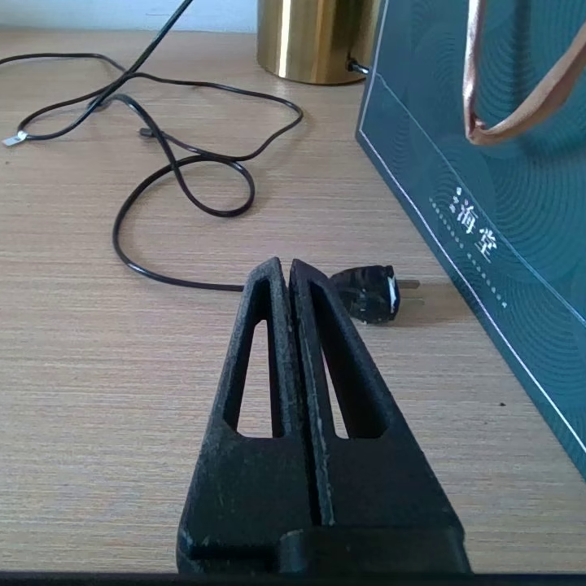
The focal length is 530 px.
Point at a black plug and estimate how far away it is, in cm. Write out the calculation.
Location: (365, 283)
Opposite edges: (373, 265), (379, 323)
Size in the image = √((379 − 373)² + (323 − 265)²) = 58 px
True size ≈ 3.0 cm
Depth = focal length × true size ÷ size in the image = 530 × 3.0 ÷ 58 = 27.4 cm
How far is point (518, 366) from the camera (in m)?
0.25
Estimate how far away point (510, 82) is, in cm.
23.1
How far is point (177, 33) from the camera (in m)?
0.53
